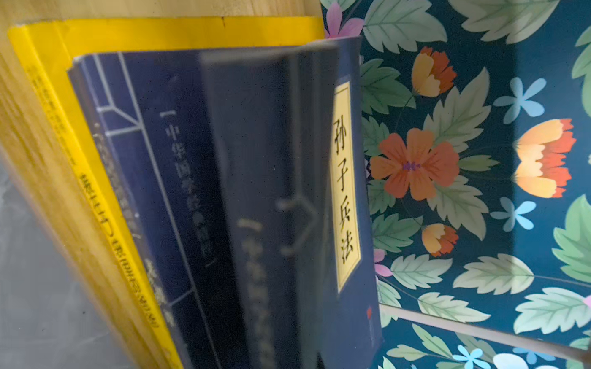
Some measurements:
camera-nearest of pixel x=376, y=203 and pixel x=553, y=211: Pixel x=553, y=211
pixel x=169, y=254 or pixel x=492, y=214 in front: Pixel x=169, y=254
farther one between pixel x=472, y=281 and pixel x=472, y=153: Pixel x=472, y=281
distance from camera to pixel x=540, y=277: 27.1 cm
